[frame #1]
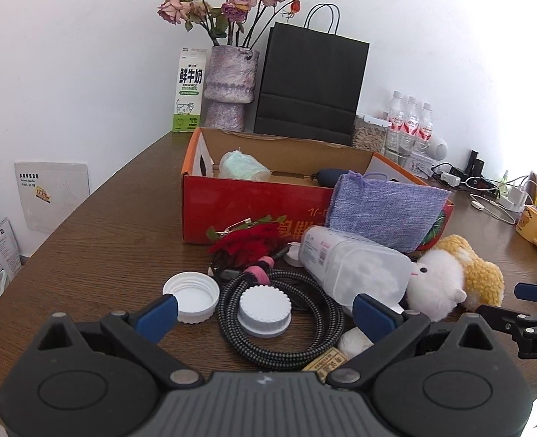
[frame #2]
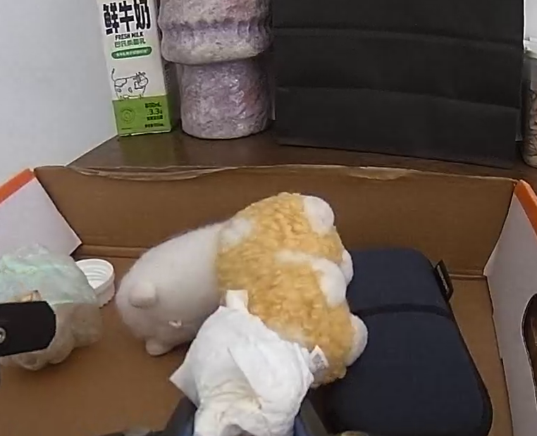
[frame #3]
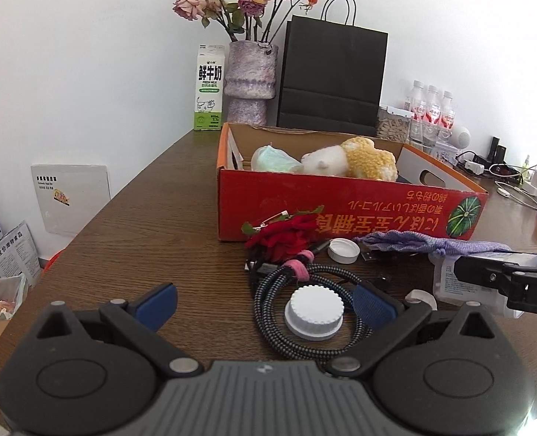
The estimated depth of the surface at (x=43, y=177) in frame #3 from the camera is 84.2 cm.
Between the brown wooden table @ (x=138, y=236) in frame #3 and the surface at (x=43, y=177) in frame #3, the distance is 100.3 cm.
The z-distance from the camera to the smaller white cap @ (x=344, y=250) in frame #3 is 24.8 cm.
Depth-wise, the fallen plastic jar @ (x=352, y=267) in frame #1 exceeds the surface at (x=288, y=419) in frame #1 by 13.4 cm.
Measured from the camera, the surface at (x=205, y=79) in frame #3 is 62.7 cm away.
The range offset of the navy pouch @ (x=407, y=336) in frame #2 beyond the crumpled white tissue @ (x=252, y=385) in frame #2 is 10.5 cm.
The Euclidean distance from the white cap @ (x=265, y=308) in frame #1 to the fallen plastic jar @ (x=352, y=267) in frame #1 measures 6.7 cm.
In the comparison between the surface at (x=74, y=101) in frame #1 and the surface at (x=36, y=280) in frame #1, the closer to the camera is the surface at (x=36, y=280) in frame #1.
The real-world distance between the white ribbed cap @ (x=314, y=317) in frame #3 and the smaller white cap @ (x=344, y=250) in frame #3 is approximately 9.6 cm.
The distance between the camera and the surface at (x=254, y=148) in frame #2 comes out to 57.4 cm.
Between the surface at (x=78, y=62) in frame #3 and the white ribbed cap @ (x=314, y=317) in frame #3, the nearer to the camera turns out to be the white ribbed cap @ (x=314, y=317) in frame #3.
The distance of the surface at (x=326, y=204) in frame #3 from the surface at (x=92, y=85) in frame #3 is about 89.0 cm.
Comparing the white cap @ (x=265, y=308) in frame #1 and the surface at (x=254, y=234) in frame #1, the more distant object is the surface at (x=254, y=234) in frame #1.
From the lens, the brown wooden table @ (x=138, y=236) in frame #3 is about 25.3 cm away.
